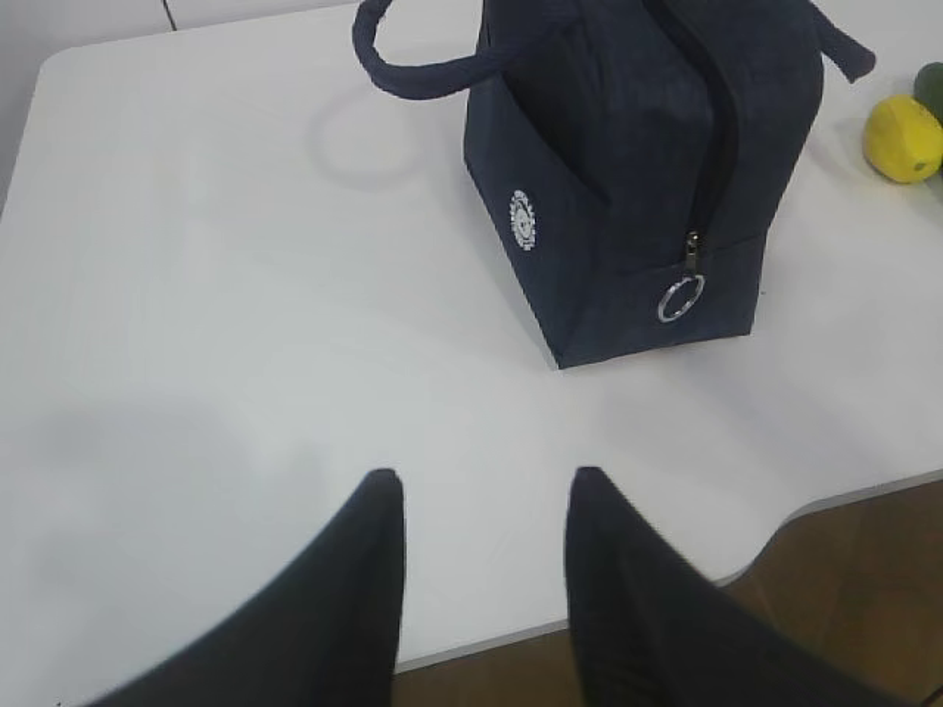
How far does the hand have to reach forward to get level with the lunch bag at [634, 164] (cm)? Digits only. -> 21.4
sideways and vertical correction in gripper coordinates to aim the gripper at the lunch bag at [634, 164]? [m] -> right: 0.065 / up: 0.031
